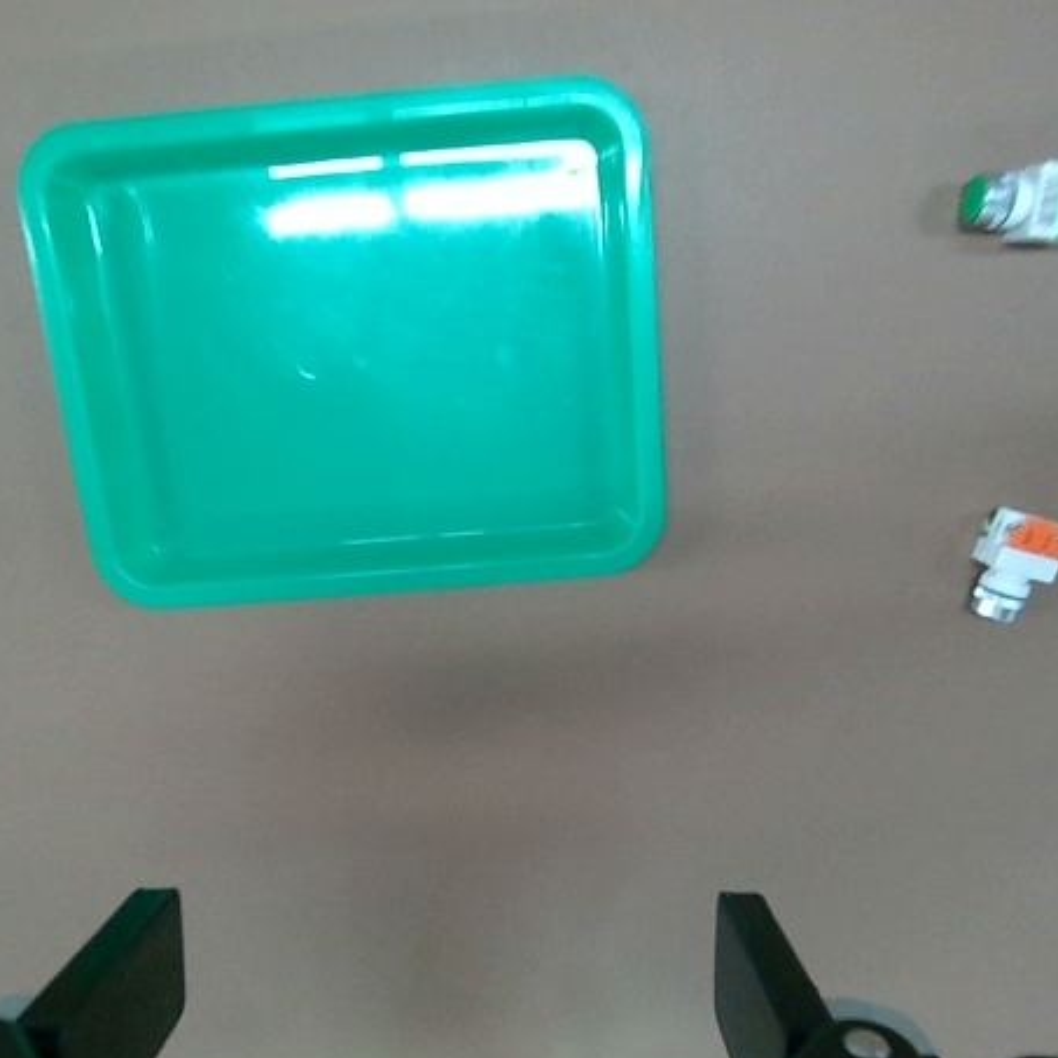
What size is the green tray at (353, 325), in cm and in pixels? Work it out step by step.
Actual size ~ 33.0 cm
Edge pixels: (56, 373), (654, 319)
Size in the image = sqrt((654 - 56)**2 + (373 - 319)**2) = 600 px
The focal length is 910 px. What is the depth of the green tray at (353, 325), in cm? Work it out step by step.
Depth = focal length * actual size / size in the image = 910 * 33.0 / 600 = 50.0 cm
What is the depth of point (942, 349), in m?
0.515
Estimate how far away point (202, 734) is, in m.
0.584
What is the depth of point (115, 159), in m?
0.478
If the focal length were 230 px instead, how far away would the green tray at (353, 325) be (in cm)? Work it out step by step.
Depth = focal length * actual size / size in the image = 230 * 33.0 / 600 = 12.7 cm
